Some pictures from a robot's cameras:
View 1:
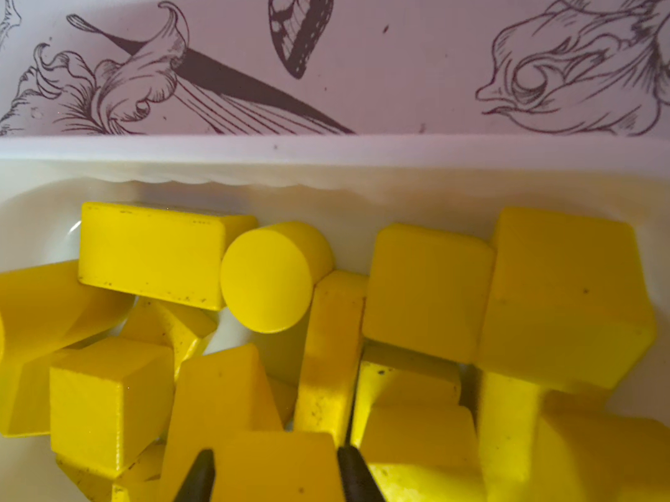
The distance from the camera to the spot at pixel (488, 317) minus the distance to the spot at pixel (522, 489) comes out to -2.4 centimetres.
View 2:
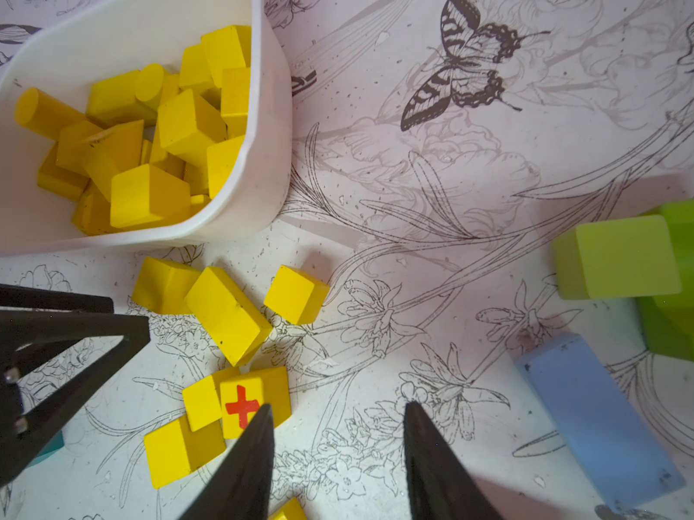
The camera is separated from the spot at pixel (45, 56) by 22.2 centimetres.
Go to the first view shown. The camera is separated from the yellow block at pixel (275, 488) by 7.6 centimetres.
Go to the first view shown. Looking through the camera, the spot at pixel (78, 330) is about 14.1 centimetres away.
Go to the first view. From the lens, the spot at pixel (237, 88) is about 15.4 centimetres away.
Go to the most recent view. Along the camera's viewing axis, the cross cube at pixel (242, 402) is 16.3 centimetres out.
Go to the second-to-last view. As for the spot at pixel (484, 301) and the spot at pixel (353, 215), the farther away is the spot at pixel (353, 215).
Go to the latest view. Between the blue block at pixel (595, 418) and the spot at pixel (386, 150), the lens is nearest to the blue block at pixel (595, 418).
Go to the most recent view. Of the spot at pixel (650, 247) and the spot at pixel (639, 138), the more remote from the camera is the spot at pixel (639, 138).
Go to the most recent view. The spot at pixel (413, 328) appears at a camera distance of 17.0 centimetres.
